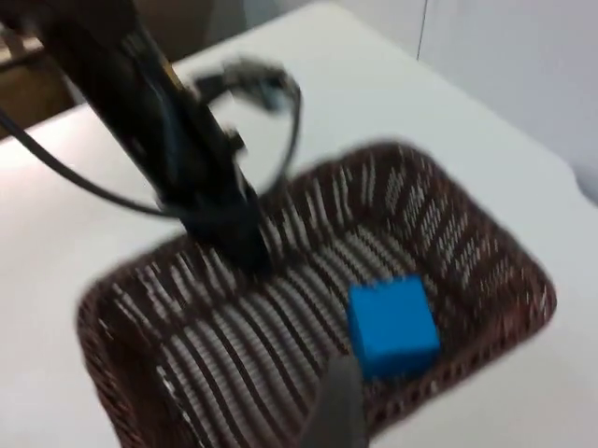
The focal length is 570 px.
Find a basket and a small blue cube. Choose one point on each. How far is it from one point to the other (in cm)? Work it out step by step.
Basket: at (206, 355), depth ≈ 53.2 cm
Small blue cube: at (395, 338), depth ≈ 44.1 cm
Gap in the image plane ≈ 16.4 cm
Depth gap = 53.2 − 44.1 = 9.1 cm
Total distance = √(gap in the image plane² + depth gap²) = √(16.4² + 9.1²) = 18.8 cm
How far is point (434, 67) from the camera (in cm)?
81.7
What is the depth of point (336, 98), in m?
0.793
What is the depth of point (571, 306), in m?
0.588
